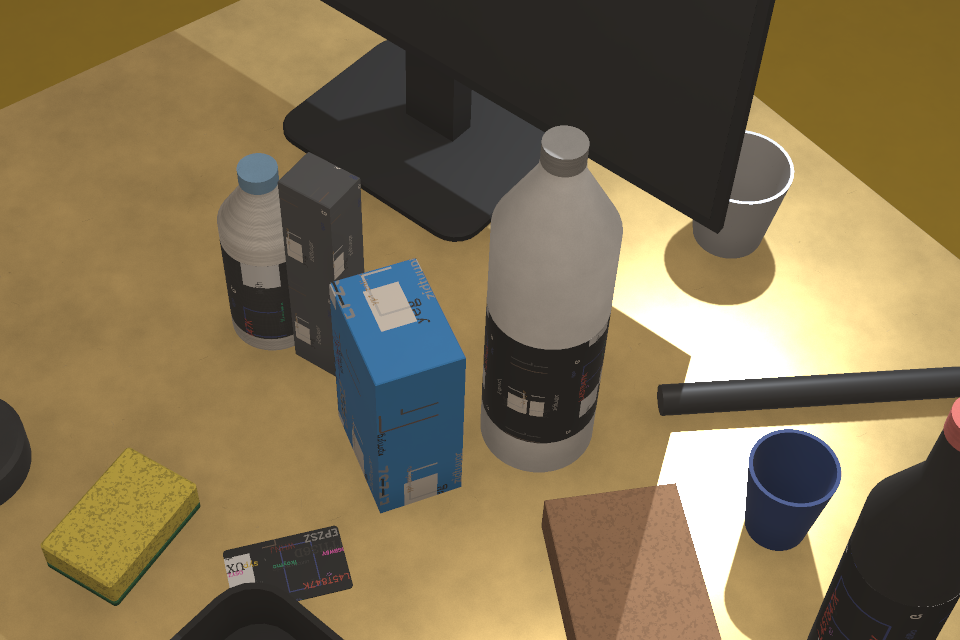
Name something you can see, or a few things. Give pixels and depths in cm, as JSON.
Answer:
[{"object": "monitor", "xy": [549, 72], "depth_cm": 122.4}]

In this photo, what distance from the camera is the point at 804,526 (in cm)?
111.5

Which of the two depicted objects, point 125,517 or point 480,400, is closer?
point 125,517

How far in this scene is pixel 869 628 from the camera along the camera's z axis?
99.2cm

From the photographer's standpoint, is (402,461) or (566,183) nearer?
(566,183)

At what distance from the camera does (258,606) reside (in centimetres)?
107.6

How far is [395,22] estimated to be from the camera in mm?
1316

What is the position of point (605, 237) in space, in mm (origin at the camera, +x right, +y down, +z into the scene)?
(81, -54, 1007)

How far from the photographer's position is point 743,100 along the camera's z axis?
110.3 centimetres

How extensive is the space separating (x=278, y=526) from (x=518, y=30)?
426mm

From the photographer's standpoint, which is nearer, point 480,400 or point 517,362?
point 517,362

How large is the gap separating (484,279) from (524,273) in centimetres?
29.4

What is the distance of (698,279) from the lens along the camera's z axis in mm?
1310

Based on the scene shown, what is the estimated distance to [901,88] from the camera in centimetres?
284.6

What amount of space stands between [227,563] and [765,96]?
192.5cm

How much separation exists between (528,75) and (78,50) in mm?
1803

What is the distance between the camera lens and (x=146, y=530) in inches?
43.65

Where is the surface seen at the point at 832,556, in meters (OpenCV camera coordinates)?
(0.261, 0.175, 1.147)
